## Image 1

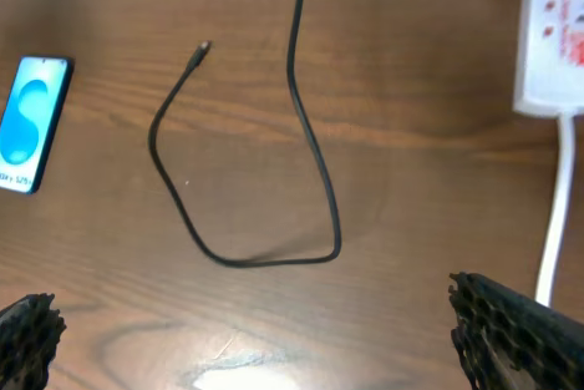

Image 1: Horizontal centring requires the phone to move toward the right.
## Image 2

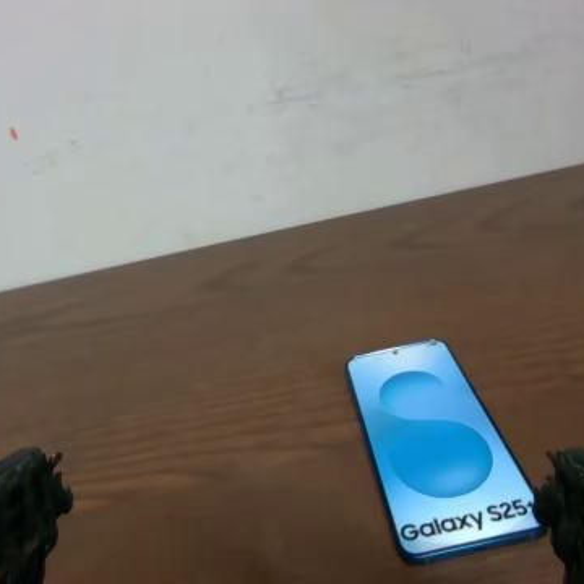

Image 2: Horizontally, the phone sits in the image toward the right.
